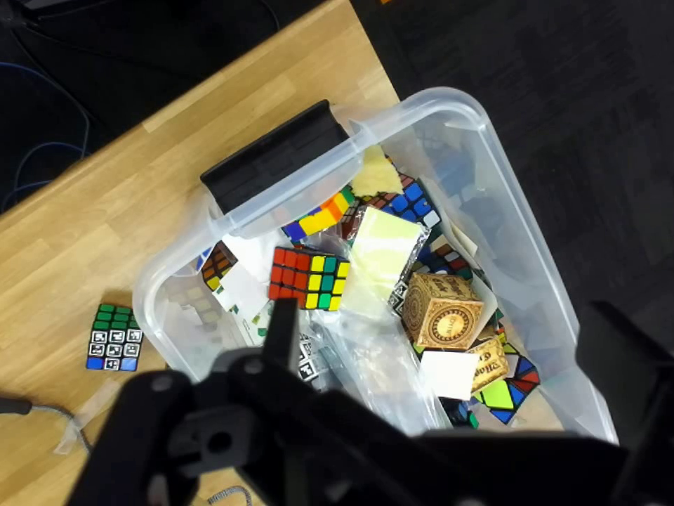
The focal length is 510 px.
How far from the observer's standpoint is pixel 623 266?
1.648 metres

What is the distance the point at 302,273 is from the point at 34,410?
42.5cm

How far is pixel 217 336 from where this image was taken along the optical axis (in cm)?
54.6

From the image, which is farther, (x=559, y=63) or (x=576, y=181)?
(x=576, y=181)

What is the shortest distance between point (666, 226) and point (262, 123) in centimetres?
154.5

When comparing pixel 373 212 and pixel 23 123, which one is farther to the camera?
pixel 23 123

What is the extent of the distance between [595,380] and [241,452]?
103 mm

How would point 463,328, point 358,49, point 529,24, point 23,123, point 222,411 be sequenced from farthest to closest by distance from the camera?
point 529,24
point 23,123
point 358,49
point 463,328
point 222,411

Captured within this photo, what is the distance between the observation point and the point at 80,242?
23.90 inches

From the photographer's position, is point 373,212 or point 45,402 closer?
point 373,212

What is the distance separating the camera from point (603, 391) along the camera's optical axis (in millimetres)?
144

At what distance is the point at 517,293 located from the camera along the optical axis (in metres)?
0.508

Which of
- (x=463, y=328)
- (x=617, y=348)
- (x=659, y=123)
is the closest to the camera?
(x=617, y=348)

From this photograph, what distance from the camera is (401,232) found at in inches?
20.96

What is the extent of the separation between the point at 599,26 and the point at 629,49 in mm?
122

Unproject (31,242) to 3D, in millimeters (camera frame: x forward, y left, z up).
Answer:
(594, 348, 12)

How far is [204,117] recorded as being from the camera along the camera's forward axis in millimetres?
590

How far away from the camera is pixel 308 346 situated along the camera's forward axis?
21.79 inches

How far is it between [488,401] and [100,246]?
48.3cm

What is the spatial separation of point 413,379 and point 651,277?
1.513m

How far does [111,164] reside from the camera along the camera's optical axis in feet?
1.921

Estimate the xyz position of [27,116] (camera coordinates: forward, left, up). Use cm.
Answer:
(120.1, 71.0, 31.4)

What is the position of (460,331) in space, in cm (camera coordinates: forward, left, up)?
(52.1, -12.5, -8.0)
